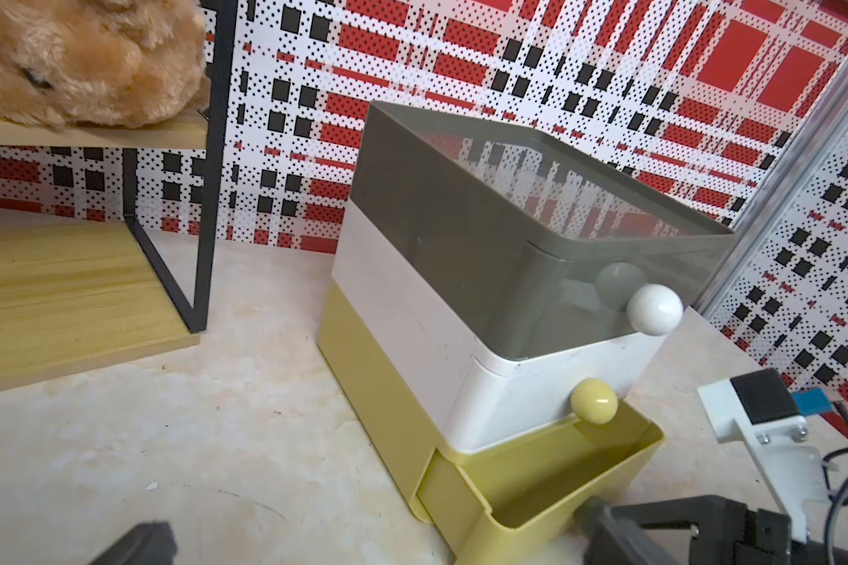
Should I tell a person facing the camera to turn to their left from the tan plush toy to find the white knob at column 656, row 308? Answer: Yes.
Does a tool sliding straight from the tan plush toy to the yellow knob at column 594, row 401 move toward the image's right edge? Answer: Yes.
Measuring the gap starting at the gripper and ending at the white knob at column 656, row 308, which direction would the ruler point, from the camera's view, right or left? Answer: Right.
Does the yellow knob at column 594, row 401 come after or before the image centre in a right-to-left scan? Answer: Before.
